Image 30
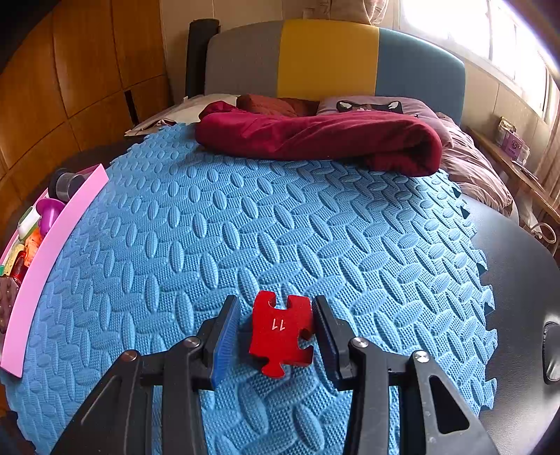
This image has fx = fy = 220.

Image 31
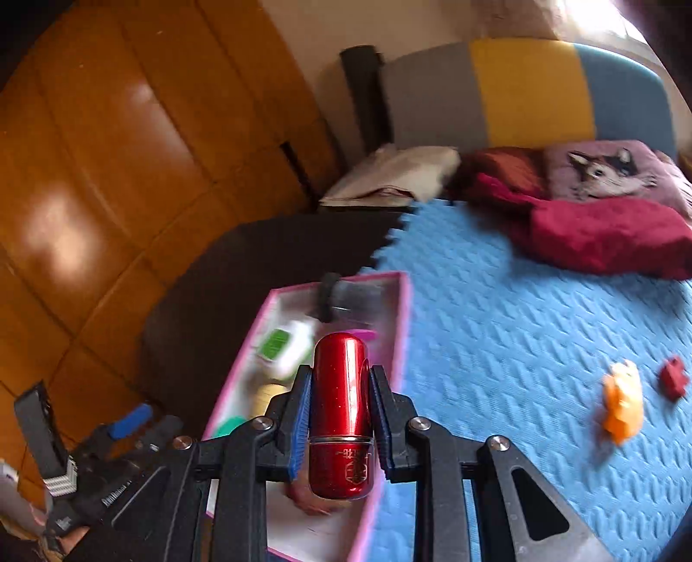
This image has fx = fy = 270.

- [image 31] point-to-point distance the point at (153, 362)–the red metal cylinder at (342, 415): 60.4 centimeters
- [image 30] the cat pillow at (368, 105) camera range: 50.9 centimeters
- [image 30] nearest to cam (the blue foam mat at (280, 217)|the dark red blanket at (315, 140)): the blue foam mat
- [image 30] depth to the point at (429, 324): 11.3 centimeters
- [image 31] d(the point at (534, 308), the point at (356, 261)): 26.5 centimeters
